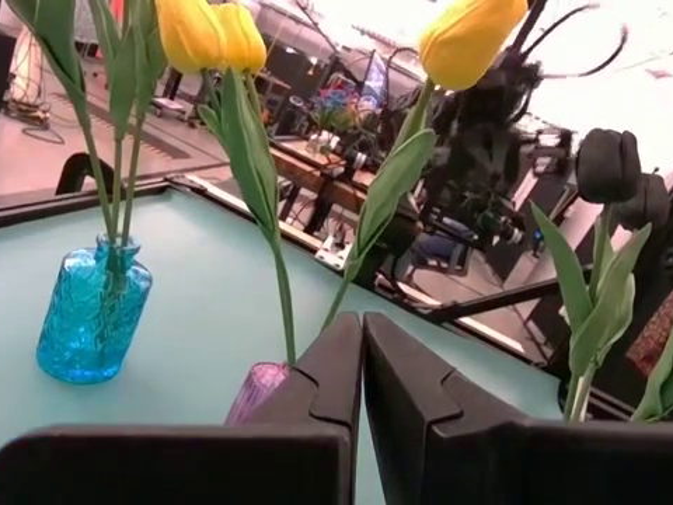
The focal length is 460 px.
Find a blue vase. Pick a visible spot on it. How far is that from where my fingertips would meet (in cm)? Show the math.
Where the fingertips would meet: at (364, 335), depth ≈ 11.0 cm
Blue vase: at (103, 285), depth ≈ 32.4 cm
Forward = object depth - fingertip depth = 32.4 - 11.0 = 21.4 cm
Right of the fingertips ≈ -16.7 cm
Down from the fingertips ≈ 0.2 cm
Total distance = √(forward² + right² + down²) = √(21.4² + (-16.7)² + 0.2²) = 27.1 cm
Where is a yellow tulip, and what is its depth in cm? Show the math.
Pixel: (194, 42)
Edge pixels: (162, 39), (221, 29)
Span in pixels = √((221 - 162)² + (39 - 29)²) = 60 px
Physical span ≈ 3.2 cm
Distance = focal length × physical span / span in pixels = 460 × 3.2 / 60 = 24.5 cm
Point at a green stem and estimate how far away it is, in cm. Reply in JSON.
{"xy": [140, 117], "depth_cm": 31.5}
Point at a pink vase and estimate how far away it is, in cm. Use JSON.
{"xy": [268, 373], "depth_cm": 33.2}
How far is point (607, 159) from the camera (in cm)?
26.7
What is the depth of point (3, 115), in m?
3.376
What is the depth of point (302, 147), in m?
2.162
